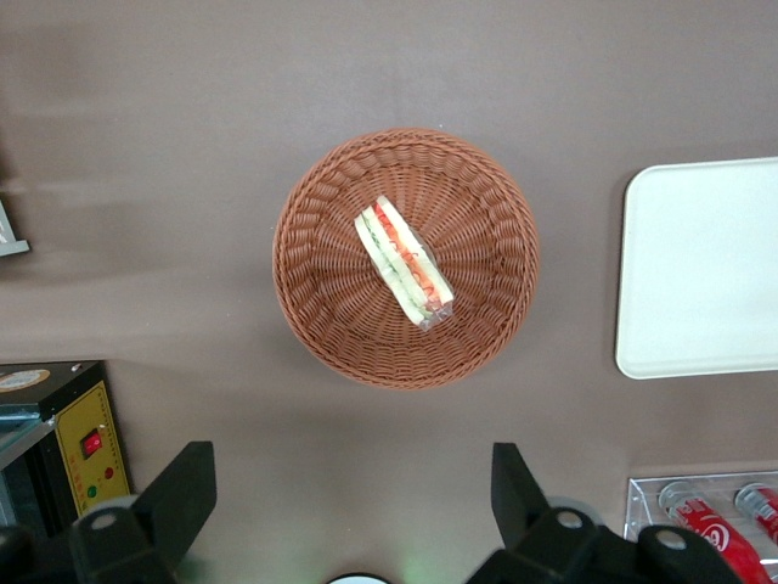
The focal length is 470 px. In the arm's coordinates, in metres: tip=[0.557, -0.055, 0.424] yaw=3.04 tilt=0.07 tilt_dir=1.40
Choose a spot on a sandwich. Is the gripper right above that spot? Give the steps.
Sandwich: at (405, 263)
Spot straight below the gripper: (380, 272)
Error right in the image ≈ 0.026 m
Error up in the image ≈ 0.011 m
Image right, in the arm's axes = (cos(yaw), sin(yaw)) = (cos(3.04), sin(3.04)) = (-0.995, 0.101)
Image up, in the arm's axes = (-sin(yaw), cos(yaw)) = (-0.101, -0.995)
Move = error right * image right + error up * image up = 0.026 * (-0.995, 0.101) + 0.011 * (-0.101, -0.995) = (-0.027, -0.008) m
Goal = tip + move = (0.557, -0.055) + (-0.027, -0.008) = (0.530, -0.063) m
Distance to move = sqrt((-0.027)^2 + (-0.008)^2) = 0.028 m
Lined up (within 0.02 m)? 0.028 >= 0.02, so no
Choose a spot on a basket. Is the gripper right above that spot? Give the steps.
Basket: at (317, 305)
Spot straight below the gripper: (380, 272)
Error right in the image ≈ -0.077 m
Error up in the image ≈ -0.052 m
Image right, in the arm's axes = (cos(yaw), sin(yaw)) = (cos(3.04), sin(3.04)) = (-0.995, 0.101)
Image up, in the arm's axes = (-sin(yaw), cos(yaw)) = (-0.101, -0.995)
Move = error right * image right + error up * image up = -0.077 * (-0.995, 0.101) + (-0.052) * (-0.101, -0.995) = (0.082, 0.044) m
Goal = tip + move = (0.557, -0.055) + (0.082, 0.044) = (0.639, -0.011) m
Distance to move = sqrt(0.082^2 + 0.044^2) = 0.093 m
Lined up (within 0.02 m)? 0.093 >= 0.02, so no
